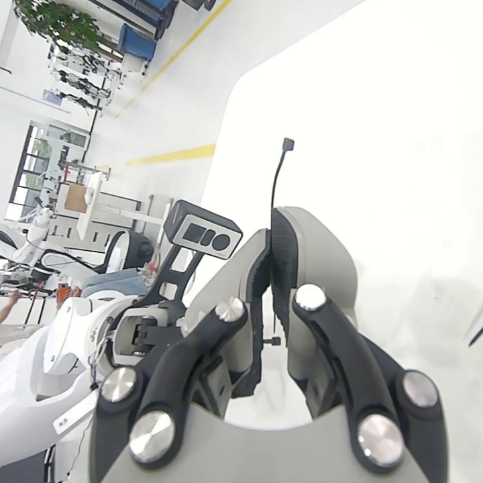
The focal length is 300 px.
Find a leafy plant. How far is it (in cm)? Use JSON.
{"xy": [47, 19], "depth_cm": 422.7}
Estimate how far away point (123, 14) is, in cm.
433.1
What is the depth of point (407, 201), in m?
0.252
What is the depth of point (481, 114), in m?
0.221
